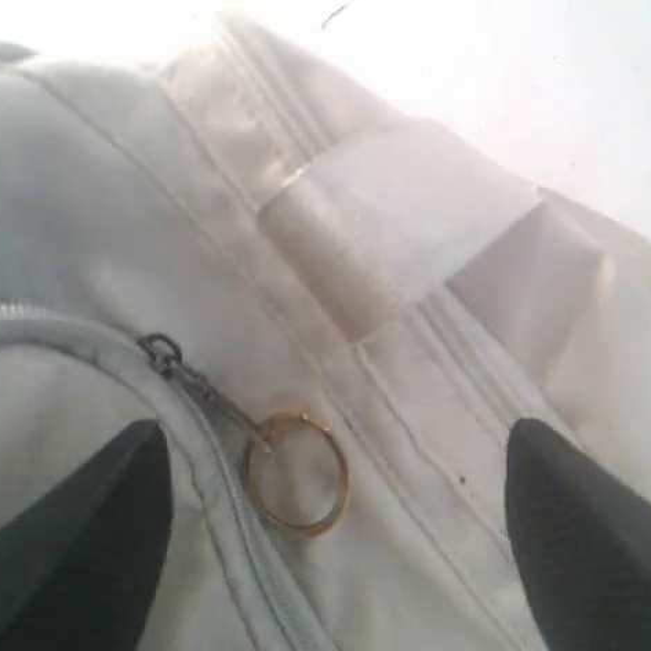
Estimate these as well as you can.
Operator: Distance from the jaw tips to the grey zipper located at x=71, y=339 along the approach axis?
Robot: 29 millimetres.
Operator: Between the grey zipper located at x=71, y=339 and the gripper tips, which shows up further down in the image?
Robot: The gripper tips.
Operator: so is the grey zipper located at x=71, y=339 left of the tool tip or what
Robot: Yes.
